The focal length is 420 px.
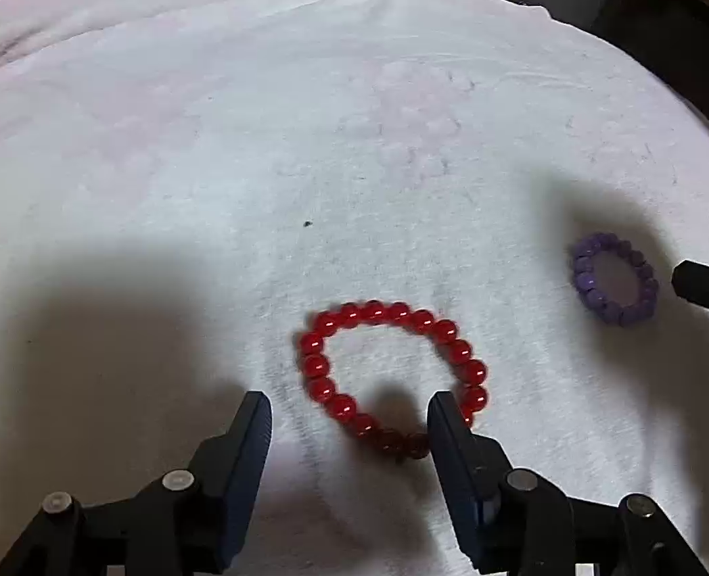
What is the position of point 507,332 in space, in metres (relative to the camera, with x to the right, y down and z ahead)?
(0.061, 0.018, 0.159)

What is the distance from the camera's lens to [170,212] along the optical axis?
0.173 metres

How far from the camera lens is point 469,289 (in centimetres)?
16.8

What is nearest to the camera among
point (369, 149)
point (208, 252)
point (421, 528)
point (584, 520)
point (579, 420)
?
point (584, 520)

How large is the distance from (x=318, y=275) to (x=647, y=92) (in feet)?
1.746

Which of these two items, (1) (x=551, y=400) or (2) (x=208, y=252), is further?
(2) (x=208, y=252)

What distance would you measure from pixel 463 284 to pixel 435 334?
3.0 cm

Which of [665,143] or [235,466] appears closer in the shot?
[235,466]

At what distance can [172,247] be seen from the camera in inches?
6.42

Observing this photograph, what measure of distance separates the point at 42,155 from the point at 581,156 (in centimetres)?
34.5

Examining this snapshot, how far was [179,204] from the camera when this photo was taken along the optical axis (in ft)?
0.580

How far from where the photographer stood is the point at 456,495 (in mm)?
86

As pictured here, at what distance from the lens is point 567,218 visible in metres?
0.203

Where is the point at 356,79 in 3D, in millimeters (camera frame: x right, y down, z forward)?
(2, -139, 252)

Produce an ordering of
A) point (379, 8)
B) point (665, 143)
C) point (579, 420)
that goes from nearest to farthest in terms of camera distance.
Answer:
point (579, 420)
point (665, 143)
point (379, 8)

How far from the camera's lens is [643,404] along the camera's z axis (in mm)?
146

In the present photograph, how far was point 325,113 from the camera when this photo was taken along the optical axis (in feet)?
0.741

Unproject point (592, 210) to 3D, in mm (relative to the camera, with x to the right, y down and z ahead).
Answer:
(140, -46, 212)

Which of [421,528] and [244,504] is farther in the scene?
[421,528]

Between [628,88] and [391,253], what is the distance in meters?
0.442

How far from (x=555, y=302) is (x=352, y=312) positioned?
92 millimetres

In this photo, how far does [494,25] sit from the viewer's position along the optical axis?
396 millimetres

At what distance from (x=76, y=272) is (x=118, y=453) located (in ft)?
0.268
